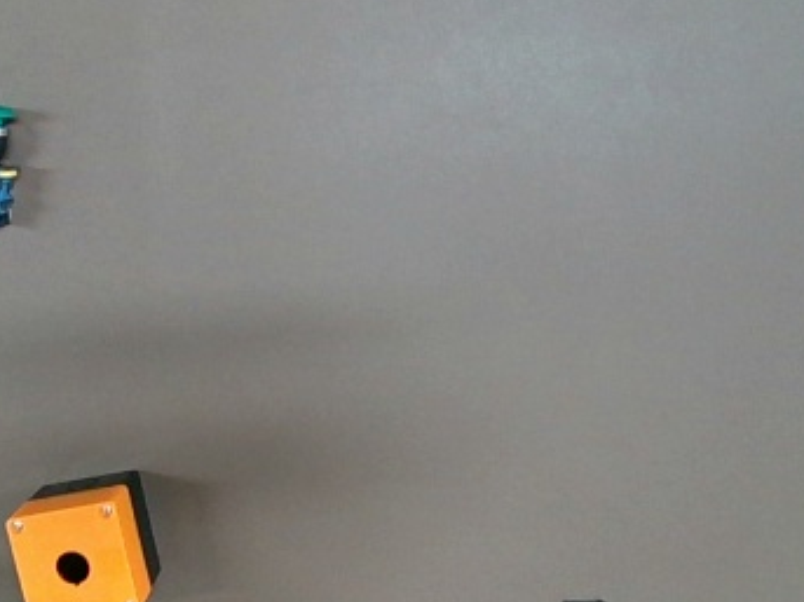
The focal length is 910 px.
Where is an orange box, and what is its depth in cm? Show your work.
Position in the image: (80, 535)
Edges: (15, 565), (153, 539)
Apparent size = sqrt((153 - 15)^2 + (565 - 539)^2) = 140 px
Real size: about 8.9 cm
Distance = focal length * real size / apparent size = 910 * 8.9 / 140 = 57.9 cm
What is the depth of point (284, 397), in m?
0.622
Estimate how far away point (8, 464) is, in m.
0.631
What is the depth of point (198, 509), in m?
0.634
